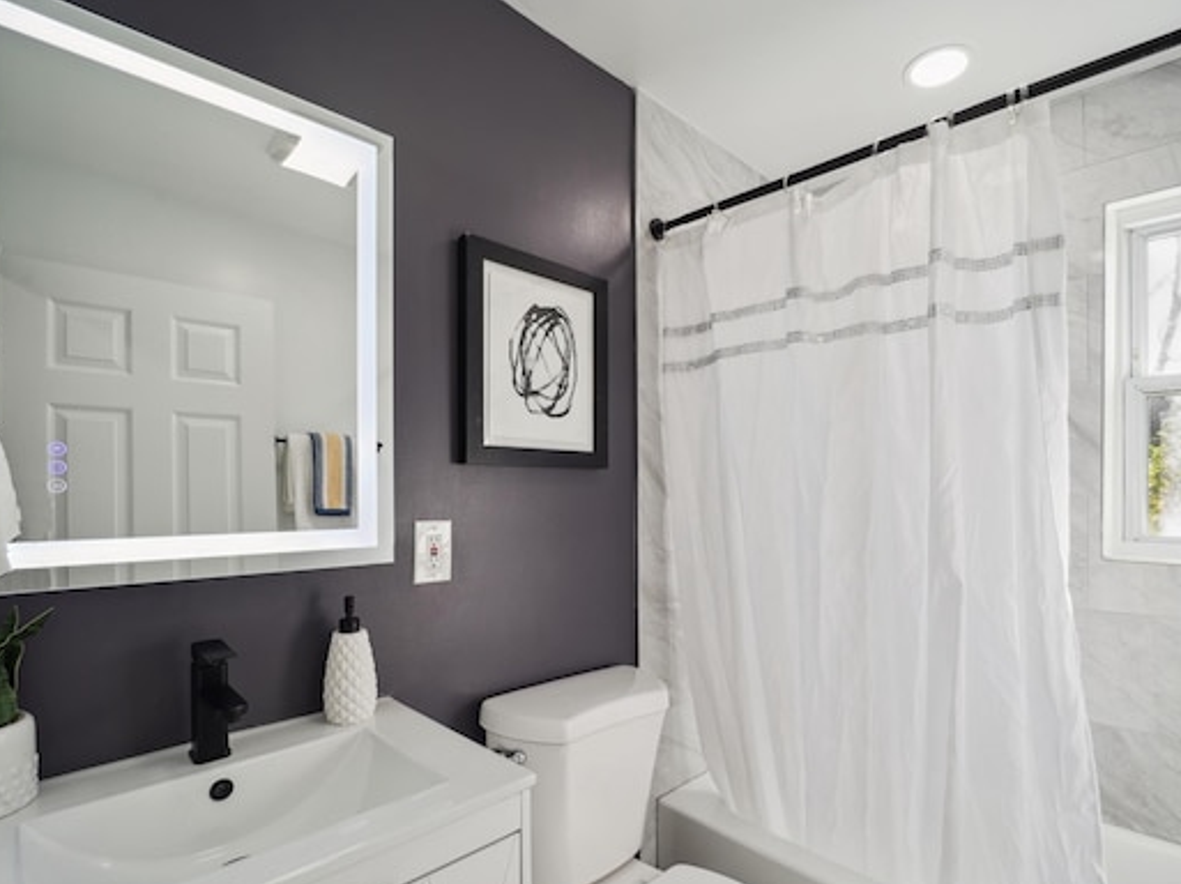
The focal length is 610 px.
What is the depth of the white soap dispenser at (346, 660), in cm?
112.1
